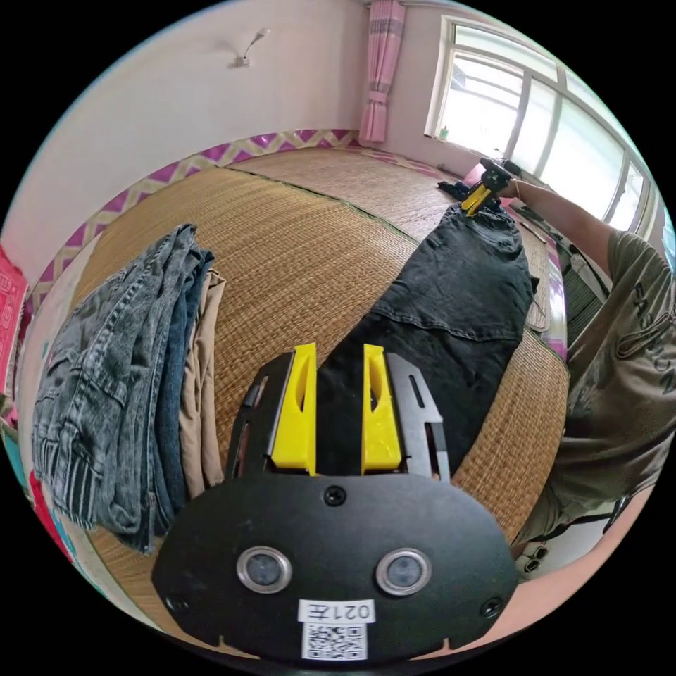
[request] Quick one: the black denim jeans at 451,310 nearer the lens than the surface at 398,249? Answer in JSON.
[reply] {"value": true}
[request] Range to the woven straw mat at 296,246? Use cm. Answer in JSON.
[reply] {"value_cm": 56.9}
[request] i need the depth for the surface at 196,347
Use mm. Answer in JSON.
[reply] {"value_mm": 377}
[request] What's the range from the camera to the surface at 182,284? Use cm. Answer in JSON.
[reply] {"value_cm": 36.3}
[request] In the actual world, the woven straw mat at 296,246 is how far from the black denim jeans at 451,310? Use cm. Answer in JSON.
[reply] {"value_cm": 48.6}
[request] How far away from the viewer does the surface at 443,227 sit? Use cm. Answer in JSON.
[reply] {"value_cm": 71.3}
